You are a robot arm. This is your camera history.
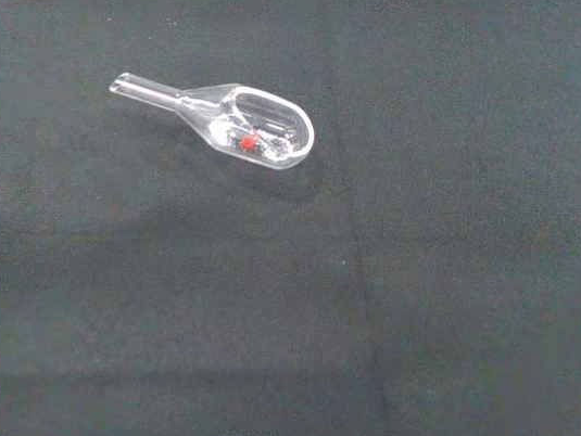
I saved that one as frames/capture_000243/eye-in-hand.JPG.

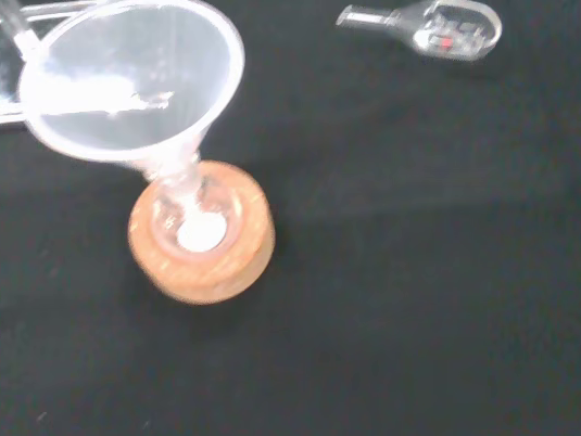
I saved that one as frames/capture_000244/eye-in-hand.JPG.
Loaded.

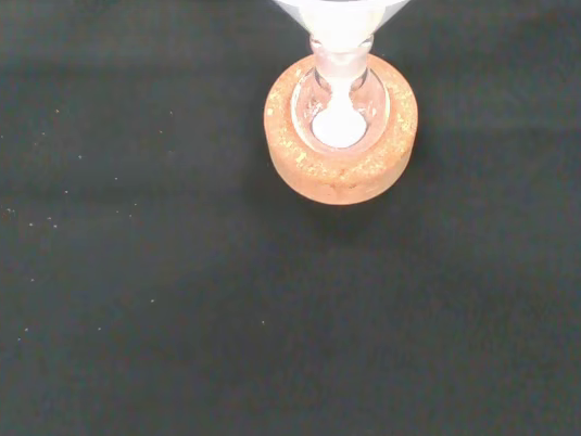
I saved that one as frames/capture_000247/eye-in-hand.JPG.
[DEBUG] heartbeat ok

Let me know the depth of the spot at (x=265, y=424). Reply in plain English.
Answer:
Somewhere near 31 centimeters.
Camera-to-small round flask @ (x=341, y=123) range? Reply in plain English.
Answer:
Around 33 centimeters.
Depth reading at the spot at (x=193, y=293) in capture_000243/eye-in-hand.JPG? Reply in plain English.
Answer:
Estimated at 30 centimeters.
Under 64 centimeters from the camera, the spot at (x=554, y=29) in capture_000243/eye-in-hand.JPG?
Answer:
yes
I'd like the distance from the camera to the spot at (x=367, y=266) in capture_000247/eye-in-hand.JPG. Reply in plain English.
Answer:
Estimated at 34 centimeters.
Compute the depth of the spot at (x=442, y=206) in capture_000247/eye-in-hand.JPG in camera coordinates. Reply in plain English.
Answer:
The depth is 35 centimeters.
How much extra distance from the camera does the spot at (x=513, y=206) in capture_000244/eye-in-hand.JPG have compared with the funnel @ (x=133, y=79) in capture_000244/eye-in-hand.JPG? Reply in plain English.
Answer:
The gap is 10 centimeters.
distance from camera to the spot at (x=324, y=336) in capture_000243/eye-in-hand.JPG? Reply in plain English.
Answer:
It's roughly 30 centimeters from the lens.
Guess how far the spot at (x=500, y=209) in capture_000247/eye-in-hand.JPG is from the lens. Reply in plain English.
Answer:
Close to 34 centimeters.
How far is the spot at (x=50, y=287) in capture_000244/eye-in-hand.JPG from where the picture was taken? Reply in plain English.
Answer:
Its depth is about 39 centimeters.
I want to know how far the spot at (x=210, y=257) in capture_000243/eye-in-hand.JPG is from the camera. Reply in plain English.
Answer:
The depth is 31 centimeters.
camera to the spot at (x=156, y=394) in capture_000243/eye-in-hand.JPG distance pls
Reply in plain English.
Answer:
About 28 centimeters.
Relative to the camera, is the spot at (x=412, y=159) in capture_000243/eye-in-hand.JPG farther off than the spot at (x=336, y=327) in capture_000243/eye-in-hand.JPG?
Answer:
yes
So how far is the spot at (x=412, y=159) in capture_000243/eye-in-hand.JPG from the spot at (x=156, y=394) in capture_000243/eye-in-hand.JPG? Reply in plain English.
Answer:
Around 18 centimeters, point to point.
